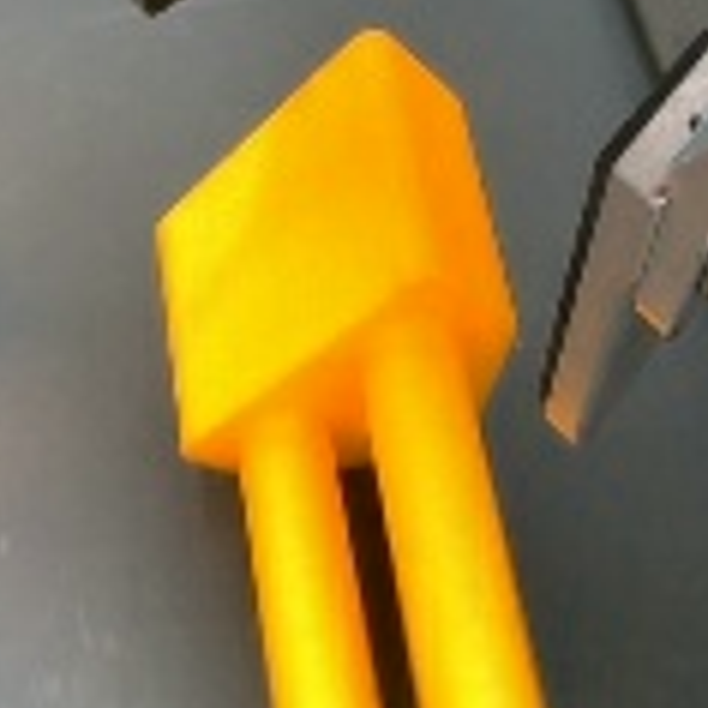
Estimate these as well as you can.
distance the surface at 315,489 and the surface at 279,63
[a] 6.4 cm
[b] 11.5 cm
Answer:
[b] 11.5 cm
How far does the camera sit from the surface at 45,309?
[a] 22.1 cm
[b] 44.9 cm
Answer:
[a] 22.1 cm
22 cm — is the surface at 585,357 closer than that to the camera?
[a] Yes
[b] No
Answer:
[a] Yes
